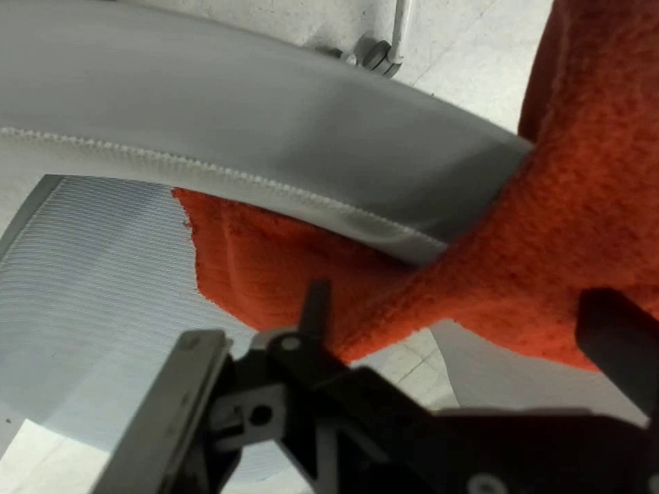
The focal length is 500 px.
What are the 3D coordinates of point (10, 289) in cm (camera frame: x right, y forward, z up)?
(-35.1, 58.8, -4.8)

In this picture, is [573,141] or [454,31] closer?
[573,141]

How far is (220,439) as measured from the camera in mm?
94

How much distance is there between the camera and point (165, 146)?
0.439 feet

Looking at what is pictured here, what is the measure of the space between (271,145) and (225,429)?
0.069m

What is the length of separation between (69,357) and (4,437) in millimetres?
294

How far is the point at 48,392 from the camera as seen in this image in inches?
25.70

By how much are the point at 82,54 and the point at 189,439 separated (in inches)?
3.35

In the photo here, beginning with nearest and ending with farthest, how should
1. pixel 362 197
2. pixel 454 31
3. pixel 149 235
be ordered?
pixel 362 197
pixel 149 235
pixel 454 31

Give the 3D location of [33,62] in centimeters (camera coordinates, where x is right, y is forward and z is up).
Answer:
(-6.6, 11.8, 4.1)

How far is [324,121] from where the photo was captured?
122 millimetres

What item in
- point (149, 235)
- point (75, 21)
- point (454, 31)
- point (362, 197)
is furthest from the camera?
point (454, 31)

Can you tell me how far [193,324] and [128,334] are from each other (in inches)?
3.05

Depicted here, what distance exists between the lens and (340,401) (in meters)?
0.103

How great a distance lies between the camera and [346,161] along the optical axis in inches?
5.14

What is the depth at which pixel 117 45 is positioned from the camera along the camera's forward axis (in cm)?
11.2

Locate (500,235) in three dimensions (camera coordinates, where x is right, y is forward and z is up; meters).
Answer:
(0.046, 0.131, 0.003)

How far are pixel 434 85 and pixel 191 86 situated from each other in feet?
3.131

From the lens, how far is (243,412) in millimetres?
99

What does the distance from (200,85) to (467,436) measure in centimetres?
9.3

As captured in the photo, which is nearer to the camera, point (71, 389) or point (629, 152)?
point (629, 152)

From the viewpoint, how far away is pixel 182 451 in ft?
0.283

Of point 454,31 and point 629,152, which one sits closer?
point 629,152
